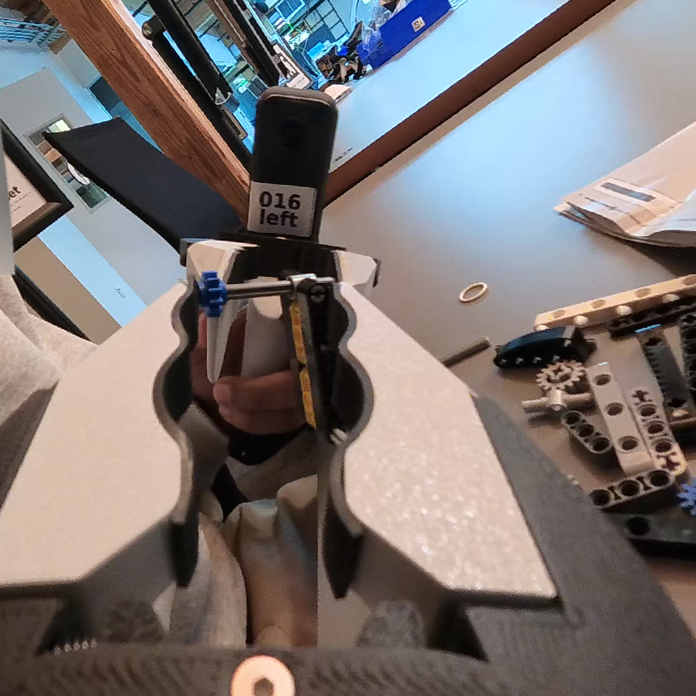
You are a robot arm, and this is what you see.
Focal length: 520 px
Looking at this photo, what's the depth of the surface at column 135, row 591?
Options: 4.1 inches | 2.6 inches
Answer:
2.6 inches
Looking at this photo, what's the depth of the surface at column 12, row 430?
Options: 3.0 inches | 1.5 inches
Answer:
3.0 inches
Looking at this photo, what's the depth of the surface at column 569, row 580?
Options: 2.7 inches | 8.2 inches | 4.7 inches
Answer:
2.7 inches
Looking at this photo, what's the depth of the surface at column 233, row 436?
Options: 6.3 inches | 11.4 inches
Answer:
11.4 inches
